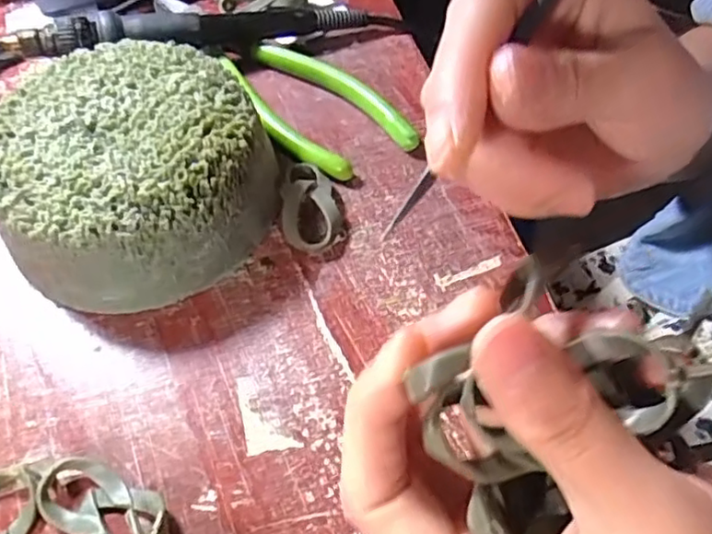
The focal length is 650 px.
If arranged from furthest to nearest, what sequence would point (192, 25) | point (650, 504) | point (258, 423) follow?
point (192, 25) > point (258, 423) > point (650, 504)

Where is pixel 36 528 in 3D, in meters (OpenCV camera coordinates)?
(-0.101, 0.082, 0.209)

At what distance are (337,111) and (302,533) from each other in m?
0.190

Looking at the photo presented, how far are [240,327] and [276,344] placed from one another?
0.052 ft

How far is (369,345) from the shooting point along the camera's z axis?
0.794 ft

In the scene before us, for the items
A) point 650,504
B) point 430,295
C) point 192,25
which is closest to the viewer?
point 650,504

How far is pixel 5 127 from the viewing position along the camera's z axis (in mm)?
250

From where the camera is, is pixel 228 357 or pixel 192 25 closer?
pixel 228 357

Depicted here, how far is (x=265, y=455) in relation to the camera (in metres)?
0.220

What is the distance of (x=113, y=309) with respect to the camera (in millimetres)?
250

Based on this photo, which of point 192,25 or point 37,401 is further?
point 192,25

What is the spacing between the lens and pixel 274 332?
24.6 cm

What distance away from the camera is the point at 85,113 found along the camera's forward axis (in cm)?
24.6

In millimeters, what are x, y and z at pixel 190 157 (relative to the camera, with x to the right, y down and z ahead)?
(-59, -39, 235)

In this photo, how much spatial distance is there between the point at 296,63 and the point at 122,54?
85 mm

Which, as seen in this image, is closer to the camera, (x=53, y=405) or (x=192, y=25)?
(x=53, y=405)

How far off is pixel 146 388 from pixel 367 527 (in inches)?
4.78

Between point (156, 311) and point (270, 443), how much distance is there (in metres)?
0.070

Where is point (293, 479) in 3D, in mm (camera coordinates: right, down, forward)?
(-21, 70, 216)

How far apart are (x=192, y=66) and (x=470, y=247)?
13.4cm

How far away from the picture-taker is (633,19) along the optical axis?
0.169 meters

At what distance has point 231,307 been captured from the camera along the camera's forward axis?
0.827 feet

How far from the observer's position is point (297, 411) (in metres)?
0.229
